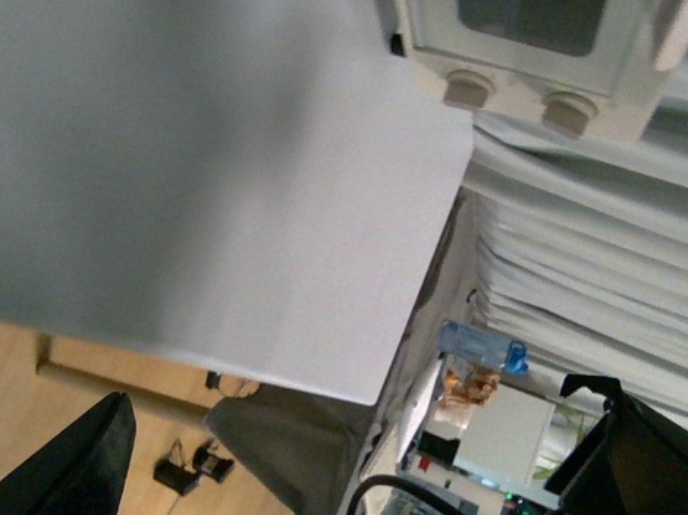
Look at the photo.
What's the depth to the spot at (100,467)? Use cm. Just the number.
8.4
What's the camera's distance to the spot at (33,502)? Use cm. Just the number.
7.0
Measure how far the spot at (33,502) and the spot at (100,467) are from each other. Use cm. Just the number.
1.5
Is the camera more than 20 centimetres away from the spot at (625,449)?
no
